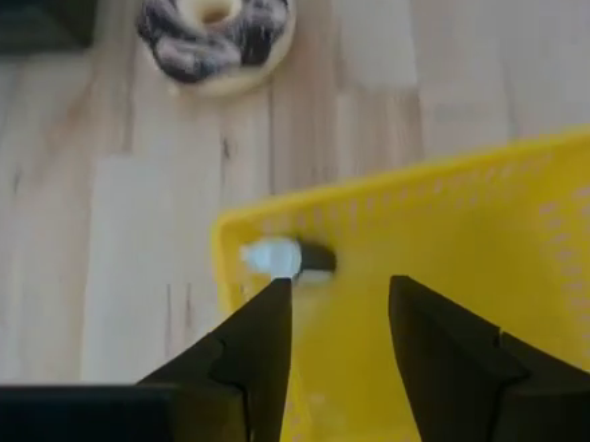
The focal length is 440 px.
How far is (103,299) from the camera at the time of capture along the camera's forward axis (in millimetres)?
222

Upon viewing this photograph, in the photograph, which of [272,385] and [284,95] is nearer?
[272,385]

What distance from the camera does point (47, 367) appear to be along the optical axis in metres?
0.218

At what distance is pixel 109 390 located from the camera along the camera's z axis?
0.116 feet

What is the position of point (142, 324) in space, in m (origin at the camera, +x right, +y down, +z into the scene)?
(-0.075, 0.051, 0.217)

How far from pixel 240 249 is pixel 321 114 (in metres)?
0.096

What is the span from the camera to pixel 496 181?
0.613ft

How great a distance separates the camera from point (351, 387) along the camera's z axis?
0.643ft

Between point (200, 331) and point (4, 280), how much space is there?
0.110 m

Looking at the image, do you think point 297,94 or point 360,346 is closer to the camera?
point 360,346

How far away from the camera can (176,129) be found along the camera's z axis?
23.8cm

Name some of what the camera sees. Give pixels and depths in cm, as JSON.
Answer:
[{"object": "small bottle", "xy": [287, 257], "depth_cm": 18.4}, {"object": "basket", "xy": [504, 228], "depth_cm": 20.3}]

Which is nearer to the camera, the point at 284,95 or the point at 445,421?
the point at 445,421

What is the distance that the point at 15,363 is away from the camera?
22.0cm

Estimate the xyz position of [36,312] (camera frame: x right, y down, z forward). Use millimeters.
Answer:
(-132, 47, 224)

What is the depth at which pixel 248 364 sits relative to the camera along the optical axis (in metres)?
0.063

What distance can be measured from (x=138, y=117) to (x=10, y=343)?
0.442 ft

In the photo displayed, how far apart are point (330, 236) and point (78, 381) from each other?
0.467 ft
